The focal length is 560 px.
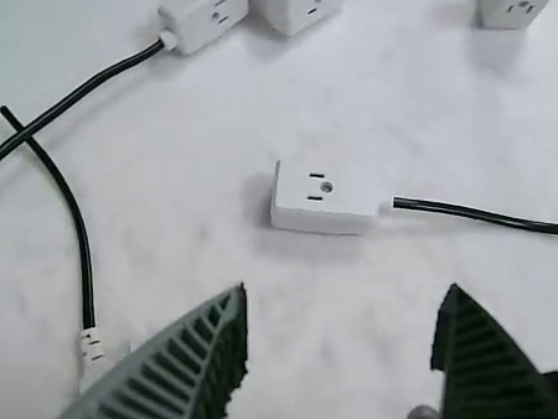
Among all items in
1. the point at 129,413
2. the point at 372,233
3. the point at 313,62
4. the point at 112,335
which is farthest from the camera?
the point at 313,62

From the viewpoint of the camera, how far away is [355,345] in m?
0.23

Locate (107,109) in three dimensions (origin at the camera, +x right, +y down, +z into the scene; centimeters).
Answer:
(-8.0, -4.6, 25.8)

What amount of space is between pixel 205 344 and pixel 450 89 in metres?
0.21

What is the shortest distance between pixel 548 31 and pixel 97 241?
248mm

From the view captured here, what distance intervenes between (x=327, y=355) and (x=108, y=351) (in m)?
0.09

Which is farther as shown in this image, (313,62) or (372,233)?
(313,62)

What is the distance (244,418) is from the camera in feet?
0.71

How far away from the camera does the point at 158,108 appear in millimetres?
260

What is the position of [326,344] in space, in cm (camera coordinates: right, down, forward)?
(1.9, 5.4, 22.9)

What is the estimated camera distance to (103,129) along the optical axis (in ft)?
0.83

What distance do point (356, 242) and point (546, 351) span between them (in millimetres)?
88

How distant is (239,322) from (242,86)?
0.559ft

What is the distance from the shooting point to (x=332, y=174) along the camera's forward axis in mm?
245

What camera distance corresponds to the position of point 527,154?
26.7 centimetres

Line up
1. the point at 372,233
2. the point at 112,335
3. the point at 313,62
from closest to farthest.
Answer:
the point at 112,335
the point at 372,233
the point at 313,62

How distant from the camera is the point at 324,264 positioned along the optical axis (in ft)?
0.79

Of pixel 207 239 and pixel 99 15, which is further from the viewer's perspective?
pixel 99 15

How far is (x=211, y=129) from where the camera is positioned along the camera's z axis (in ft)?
0.85

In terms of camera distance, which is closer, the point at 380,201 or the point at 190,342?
the point at 190,342

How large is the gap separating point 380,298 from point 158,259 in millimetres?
94

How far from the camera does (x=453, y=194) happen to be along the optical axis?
0.842ft

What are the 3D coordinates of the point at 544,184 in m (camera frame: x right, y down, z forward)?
(0.122, -0.012, 0.262)
